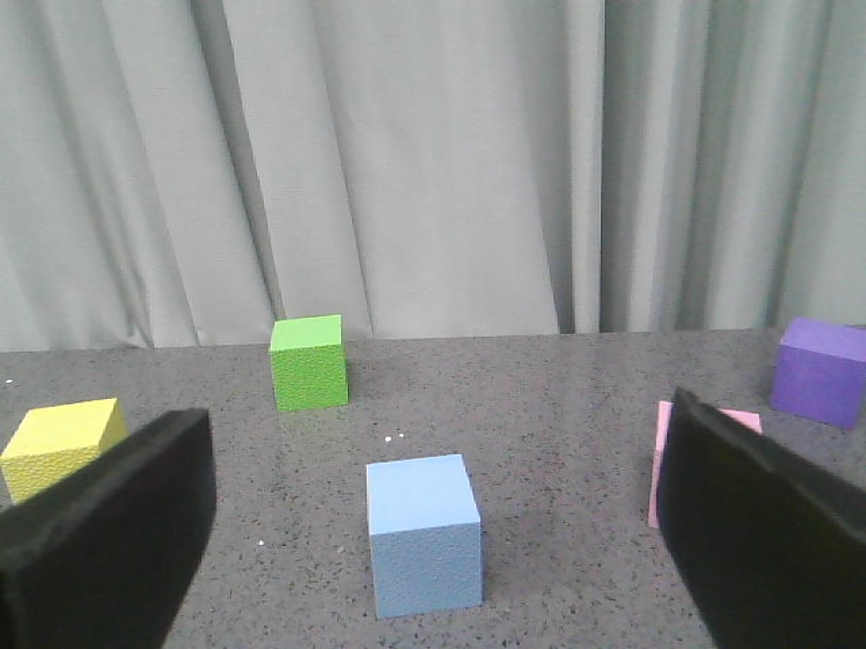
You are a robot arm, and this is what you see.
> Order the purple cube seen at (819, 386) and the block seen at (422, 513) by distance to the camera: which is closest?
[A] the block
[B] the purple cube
[A]
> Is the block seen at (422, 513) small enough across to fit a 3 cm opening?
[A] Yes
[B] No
[B]
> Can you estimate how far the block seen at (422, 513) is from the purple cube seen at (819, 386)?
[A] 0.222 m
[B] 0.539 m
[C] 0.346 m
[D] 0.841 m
[C]
